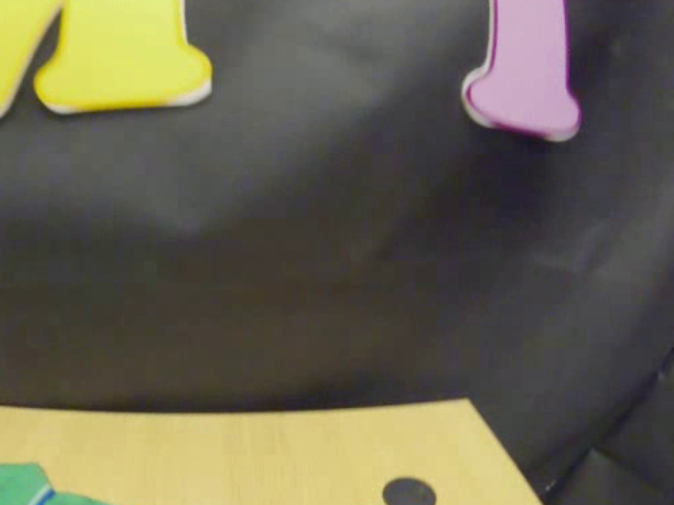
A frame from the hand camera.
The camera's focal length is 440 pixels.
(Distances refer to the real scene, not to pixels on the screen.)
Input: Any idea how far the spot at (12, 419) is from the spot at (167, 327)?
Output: ~22.7 centimetres.
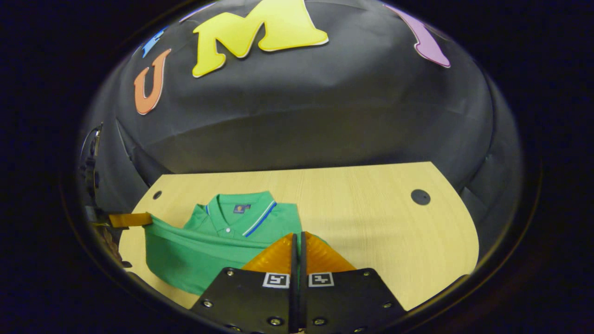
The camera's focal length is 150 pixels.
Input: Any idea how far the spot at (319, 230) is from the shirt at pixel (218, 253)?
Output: ~18.4 centimetres.
